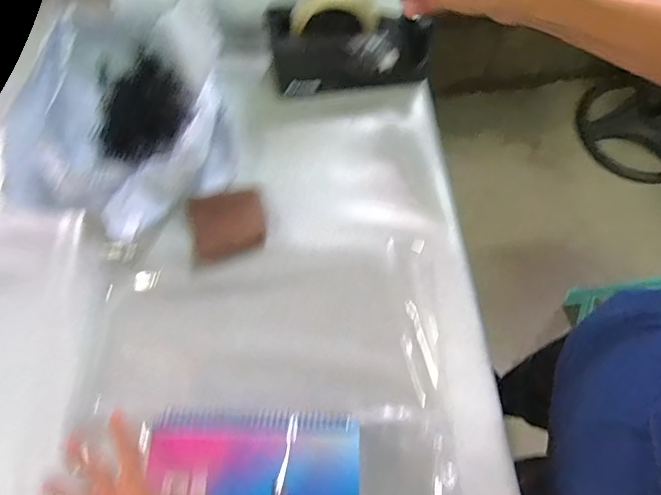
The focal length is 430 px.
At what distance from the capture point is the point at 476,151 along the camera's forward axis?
4.985 feet

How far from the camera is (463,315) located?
49.0 cm

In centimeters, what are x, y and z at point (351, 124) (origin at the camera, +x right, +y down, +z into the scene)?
(2.8, -16.4, 56.3)

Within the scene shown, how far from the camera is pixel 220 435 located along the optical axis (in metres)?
0.41

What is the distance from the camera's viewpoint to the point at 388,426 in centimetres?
44.5

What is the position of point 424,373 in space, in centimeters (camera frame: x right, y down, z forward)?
(9.9, 13.3, 45.0)

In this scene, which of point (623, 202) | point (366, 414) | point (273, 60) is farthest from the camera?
point (623, 202)

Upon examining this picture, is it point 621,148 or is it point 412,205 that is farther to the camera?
point 621,148

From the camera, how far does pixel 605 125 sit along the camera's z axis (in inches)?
57.56

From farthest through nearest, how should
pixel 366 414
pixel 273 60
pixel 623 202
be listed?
pixel 623 202 → pixel 273 60 → pixel 366 414

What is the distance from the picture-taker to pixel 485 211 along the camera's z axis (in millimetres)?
1507

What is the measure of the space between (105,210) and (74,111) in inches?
6.57

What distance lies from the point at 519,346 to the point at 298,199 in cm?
107.7

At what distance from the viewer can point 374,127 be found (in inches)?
22.24

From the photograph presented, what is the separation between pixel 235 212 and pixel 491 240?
3.858ft

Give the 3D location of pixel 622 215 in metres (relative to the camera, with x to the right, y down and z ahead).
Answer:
(1.018, -0.113, 1.464)

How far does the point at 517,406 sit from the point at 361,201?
57.3 cm

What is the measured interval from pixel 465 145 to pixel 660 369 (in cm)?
128.6

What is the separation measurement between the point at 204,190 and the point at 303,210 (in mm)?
123

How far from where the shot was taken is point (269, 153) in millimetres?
536

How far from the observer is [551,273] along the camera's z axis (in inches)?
56.99

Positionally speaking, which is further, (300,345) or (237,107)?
(237,107)
